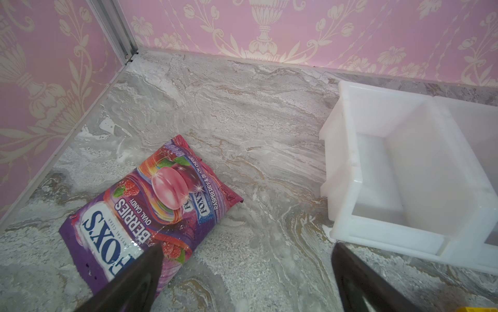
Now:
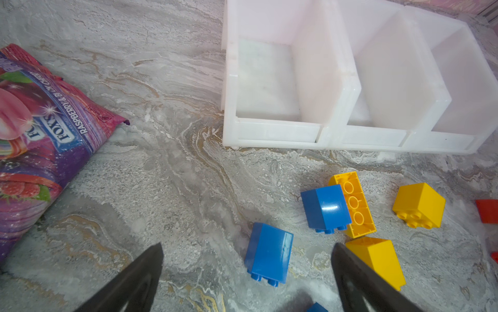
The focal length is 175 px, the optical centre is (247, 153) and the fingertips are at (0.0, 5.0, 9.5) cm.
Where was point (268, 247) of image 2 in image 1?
out of view
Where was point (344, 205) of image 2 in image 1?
out of view
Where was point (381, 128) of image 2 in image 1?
out of view
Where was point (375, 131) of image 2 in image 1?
out of view
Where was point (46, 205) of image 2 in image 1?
[180, 267]
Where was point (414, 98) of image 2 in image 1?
out of view
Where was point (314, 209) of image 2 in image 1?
out of view
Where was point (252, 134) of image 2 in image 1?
[364, 233]
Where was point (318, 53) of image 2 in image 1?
[430, 157]
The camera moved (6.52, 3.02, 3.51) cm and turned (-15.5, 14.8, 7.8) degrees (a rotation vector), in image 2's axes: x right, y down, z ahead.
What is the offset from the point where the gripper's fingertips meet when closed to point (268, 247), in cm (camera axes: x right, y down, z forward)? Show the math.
Same point in image 1: out of view, so can't triangulate
Estimated depth ≈ 15.6 cm
Right of the camera ≈ 1.9 cm
Down from the camera ≈ 7.9 cm
Offset = (right, down, depth) - fingertips = (1.9, 7.9, 15.6) - (0.0, 5.0, 9.5) = (1.9, 2.9, 6.1) cm
If I closed now, would that point be between the fingertips? no
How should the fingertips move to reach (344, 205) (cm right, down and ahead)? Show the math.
Same point in image 1: out of view, so can't triangulate
Estimated depth ≈ 18.4 cm
Right of the camera ≈ 10.3 cm
Down from the camera ≈ 5.1 cm
Offset = (right, down, depth) - fingertips = (10.3, 5.1, 18.4) - (0.0, 5.0, 9.5) = (10.3, 0.1, 8.9) cm
If I closed now, would that point be between the fingertips? no
